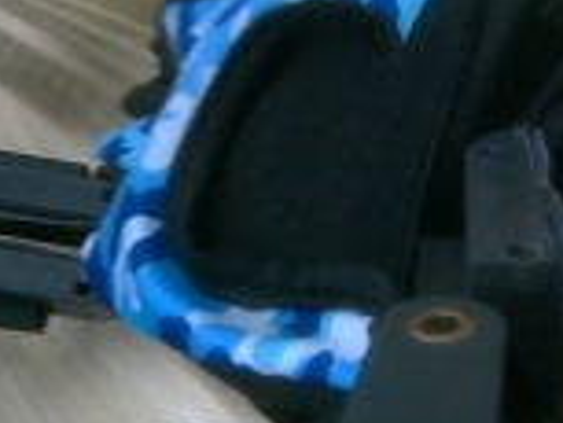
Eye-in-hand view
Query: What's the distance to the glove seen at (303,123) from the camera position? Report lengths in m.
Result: around 0.121 metres
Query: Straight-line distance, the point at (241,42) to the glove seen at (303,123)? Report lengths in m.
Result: around 0.022 metres
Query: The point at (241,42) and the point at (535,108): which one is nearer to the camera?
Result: the point at (535,108)
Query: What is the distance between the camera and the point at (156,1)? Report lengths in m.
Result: around 0.227 metres
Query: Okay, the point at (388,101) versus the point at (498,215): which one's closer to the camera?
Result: the point at (498,215)
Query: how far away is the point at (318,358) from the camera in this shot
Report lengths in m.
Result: around 0.092 metres
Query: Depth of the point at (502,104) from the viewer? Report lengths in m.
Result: around 0.098 metres
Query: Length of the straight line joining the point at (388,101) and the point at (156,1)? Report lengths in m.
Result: around 0.134 metres
